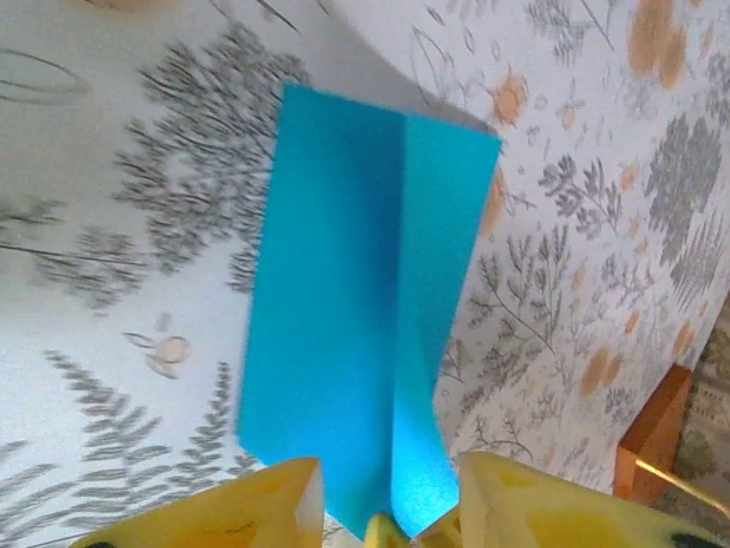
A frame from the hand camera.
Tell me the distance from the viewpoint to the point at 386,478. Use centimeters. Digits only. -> 20.2
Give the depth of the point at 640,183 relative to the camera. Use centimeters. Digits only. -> 31.5
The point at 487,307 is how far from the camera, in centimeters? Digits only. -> 23.8
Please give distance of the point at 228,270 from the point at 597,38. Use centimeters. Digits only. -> 18.9
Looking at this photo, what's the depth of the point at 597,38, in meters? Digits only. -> 0.227
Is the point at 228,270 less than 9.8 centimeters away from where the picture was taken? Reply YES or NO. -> NO
